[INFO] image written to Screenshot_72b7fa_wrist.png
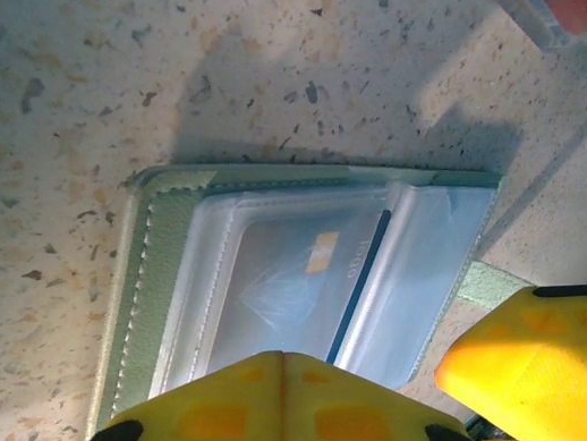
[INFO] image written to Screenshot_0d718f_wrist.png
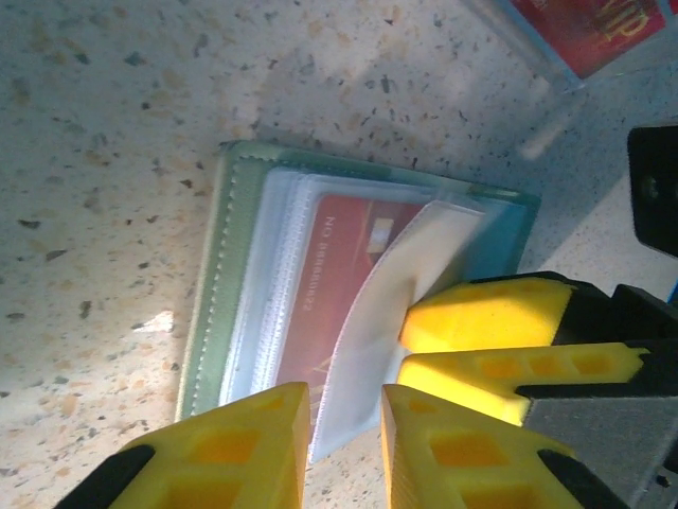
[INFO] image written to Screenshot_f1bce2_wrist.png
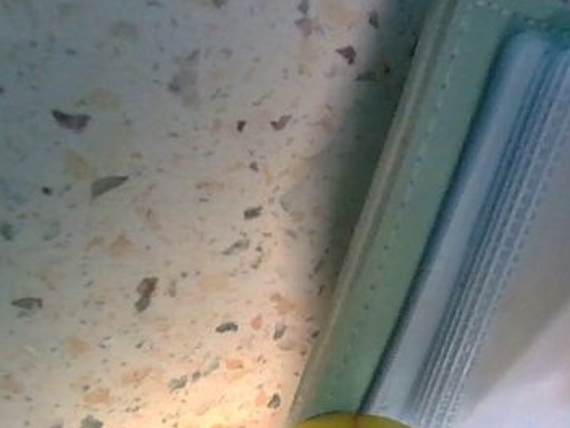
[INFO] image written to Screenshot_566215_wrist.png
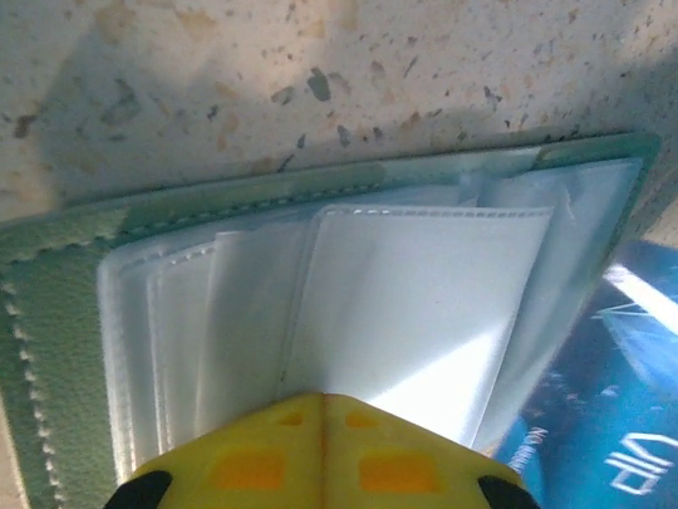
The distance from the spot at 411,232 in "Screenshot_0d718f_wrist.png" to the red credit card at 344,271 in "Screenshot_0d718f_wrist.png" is 1 inch.
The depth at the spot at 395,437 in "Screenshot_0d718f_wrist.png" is 3 inches.
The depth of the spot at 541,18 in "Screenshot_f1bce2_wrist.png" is 3 inches.
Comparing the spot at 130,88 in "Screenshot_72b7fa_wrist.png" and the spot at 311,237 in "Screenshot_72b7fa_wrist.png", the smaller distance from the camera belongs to the spot at 130,88 in "Screenshot_72b7fa_wrist.png".
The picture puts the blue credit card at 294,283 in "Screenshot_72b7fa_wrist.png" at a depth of 4 inches.
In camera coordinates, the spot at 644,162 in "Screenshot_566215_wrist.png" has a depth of 6 inches.
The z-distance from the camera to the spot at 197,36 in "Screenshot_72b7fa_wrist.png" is 3 inches.
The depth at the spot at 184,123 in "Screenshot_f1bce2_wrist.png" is 3 inches.
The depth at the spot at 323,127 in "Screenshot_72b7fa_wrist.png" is 4 inches.
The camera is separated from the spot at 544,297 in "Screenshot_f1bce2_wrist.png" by 4 inches.
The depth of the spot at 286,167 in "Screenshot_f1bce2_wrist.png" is 3 inches.
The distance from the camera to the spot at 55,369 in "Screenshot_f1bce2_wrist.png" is 3 inches.
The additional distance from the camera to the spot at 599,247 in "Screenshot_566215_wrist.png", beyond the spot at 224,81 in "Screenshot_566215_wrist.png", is 4 inches.
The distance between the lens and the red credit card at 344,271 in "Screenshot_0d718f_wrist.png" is 5 inches.
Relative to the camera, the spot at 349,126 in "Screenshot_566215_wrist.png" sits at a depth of 3 inches.
